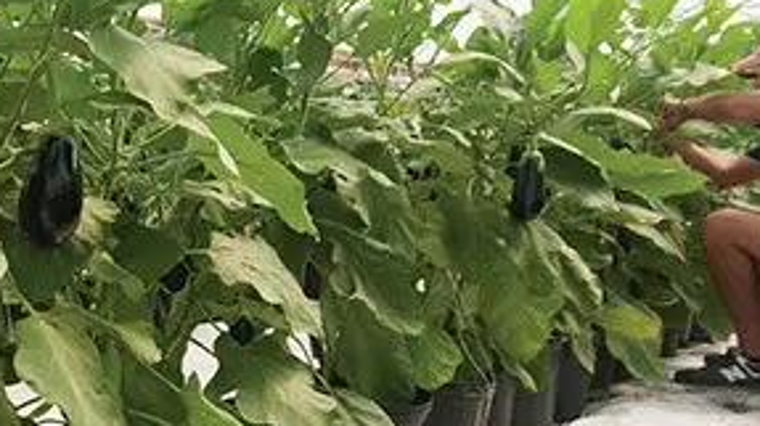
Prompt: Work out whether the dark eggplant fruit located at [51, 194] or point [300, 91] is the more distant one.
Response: Point [300, 91]

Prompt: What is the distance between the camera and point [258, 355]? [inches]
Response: About 112.1 inches

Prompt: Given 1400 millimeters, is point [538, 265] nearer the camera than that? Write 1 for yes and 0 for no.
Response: 0

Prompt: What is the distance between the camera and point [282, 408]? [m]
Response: About 2.772 meters

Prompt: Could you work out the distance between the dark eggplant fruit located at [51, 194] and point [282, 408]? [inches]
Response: About 22.4 inches

